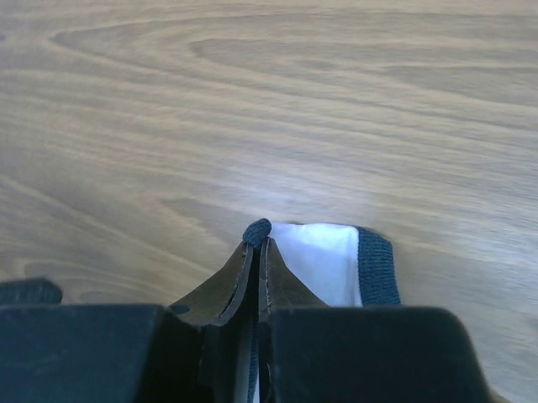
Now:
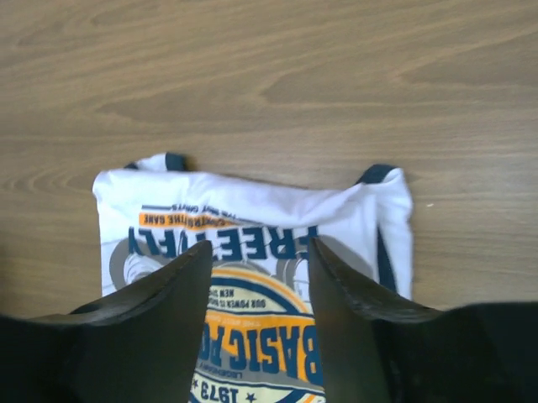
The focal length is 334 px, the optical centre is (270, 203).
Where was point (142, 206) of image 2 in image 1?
out of view
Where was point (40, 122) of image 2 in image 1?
[60, 178]
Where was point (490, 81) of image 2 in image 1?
out of view
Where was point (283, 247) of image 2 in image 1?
out of view
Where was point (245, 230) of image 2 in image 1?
out of view
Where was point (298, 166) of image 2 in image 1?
out of view
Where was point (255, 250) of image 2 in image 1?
out of view
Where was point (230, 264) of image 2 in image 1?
out of view
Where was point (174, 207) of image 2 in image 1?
out of view
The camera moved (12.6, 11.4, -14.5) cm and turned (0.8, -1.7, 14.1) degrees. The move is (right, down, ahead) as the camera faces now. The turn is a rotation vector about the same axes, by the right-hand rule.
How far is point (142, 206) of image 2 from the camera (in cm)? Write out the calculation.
Match in image 1: out of view, so can't triangulate
Depth by eye: about 28.1 cm
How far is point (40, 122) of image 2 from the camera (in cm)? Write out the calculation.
Match in image 1: (60, 178)
Lens distortion: small
Without the rotation = (60, 178) rotated by (-0.8, 1.7, -14.1) degrees = (74, 233)
Disparity in y = 233 - 122 = 111 px
Pixels from centre = 233 - 203 = 30 px
Depth = (focal length * move down - pixels from centre * move ahead) / disparity = (334 * 11.4 - 30 * (-14.5)) / 111 = (3807.6 - (-435)) / 111 = 4242.6 / 111 = 38.2 cm
